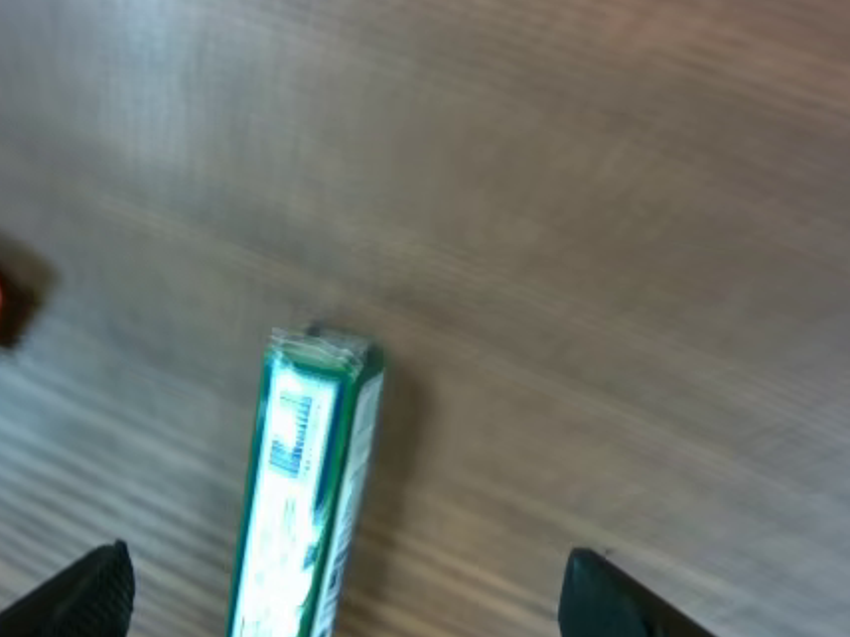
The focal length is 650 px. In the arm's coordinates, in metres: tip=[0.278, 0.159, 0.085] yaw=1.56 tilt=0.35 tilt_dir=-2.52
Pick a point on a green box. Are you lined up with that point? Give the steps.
Green box: pixel (322, 364)
Going straight down, the gripper lands at: (417, 415)
Gap right in the image ≈ -0.019 m
Gap up in the image ≈ 0.021 m
Image right, in the arm's axes = (cos(yaw), sin(yaw)) = (cos(1.56), sin(1.56)) = (0.011, 1.000)
Image up, in the arm's axes = (-sin(yaw), cos(yaw)) = (-1.000, 0.011)
Move = gap right · image right + gap up · image up = -0.019 · (0.011, 1.000) + 0.021 · (-1.000, 0.011) = (-0.021, -0.019) m
New position = tip + move = (0.278, 0.159) + (-0.021, -0.019) = (0.257, 0.140) m
Distance to move = √((-0.021)² + (-0.019)²) = 0.028 m
Lined up (within 0.02 m)? 0.028 ≥ 0.02, so no
